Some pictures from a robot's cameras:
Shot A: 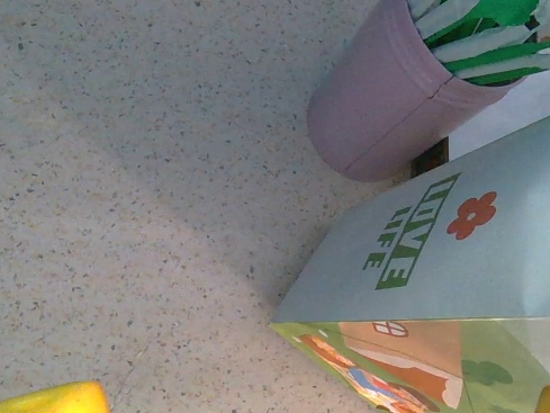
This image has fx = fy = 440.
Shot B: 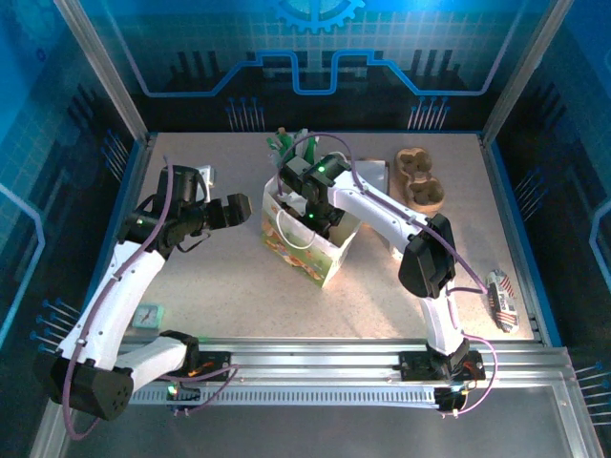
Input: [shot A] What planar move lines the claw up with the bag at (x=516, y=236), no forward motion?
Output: right 6.2 cm, up 1.2 cm
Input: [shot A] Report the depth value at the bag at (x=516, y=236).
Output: 13.9 cm
